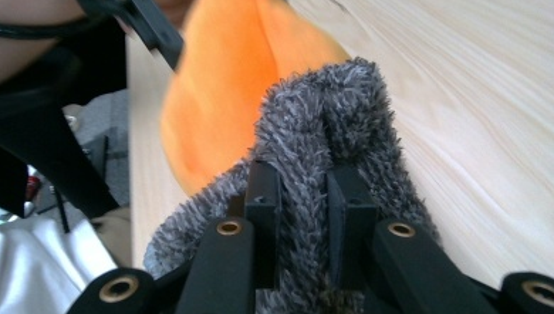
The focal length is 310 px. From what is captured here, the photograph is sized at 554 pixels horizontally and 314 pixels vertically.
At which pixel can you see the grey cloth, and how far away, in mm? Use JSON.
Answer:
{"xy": [335, 121], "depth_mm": 83}

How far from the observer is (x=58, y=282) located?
0.908 ft

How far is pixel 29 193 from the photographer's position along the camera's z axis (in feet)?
4.149

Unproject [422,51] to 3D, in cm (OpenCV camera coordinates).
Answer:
(12.8, -9.3, 27.4)

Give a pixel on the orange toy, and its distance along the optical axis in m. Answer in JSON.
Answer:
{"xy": [237, 78], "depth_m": 0.134}

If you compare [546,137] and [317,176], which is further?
[546,137]

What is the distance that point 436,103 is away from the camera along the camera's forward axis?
0.236 meters

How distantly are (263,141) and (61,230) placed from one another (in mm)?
372

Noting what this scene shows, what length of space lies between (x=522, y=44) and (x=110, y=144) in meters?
1.526

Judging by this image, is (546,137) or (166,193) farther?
(166,193)

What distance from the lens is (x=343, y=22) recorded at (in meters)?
0.332

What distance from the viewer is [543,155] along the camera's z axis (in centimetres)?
19.2

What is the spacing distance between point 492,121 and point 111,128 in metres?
1.601

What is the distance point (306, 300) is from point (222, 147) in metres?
0.073

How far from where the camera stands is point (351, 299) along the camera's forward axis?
0.273ft

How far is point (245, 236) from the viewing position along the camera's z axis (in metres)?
0.064

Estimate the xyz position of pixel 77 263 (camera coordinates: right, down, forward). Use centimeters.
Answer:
(-20.3, 10.8, 30.5)

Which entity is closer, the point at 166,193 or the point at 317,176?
the point at 317,176

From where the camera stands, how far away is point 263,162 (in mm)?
88
